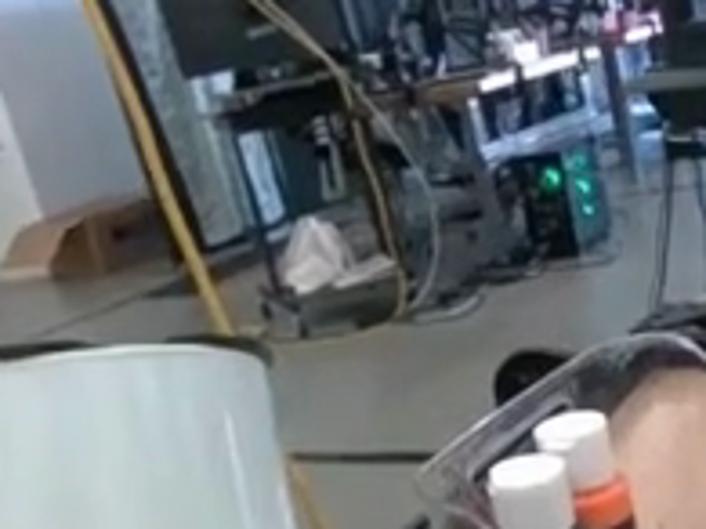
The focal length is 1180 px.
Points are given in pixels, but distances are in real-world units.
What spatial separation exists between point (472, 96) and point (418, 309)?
0.866 m

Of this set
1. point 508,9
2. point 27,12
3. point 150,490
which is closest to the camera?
point 150,490

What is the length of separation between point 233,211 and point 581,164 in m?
1.462

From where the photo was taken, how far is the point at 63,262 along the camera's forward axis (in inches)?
227.39

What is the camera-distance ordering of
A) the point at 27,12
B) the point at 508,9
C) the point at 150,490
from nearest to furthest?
the point at 150,490 → the point at 508,9 → the point at 27,12

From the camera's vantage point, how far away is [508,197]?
4.928m

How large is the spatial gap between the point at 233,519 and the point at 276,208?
489.8 cm

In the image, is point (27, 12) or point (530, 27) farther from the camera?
point (27, 12)

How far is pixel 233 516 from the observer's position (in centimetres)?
23.5

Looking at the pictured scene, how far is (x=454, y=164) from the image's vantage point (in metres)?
4.893

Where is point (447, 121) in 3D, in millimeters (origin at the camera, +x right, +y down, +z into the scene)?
(398, -576, 4928)

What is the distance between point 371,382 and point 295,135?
1.404m

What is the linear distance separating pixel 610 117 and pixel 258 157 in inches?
58.69

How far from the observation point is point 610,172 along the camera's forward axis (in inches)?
205.96

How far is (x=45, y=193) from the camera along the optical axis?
5.818 m

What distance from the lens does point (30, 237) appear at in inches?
228.63

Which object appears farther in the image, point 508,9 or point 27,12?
point 27,12

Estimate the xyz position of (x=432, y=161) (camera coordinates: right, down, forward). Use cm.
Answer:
(33.8, -41.3, 490.7)

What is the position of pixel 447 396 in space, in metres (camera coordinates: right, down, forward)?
(0.289, 0.401, 3.595)

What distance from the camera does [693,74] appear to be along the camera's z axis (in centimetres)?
132.9

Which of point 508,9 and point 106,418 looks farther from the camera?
point 508,9

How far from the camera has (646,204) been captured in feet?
16.693

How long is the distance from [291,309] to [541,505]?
14.693ft
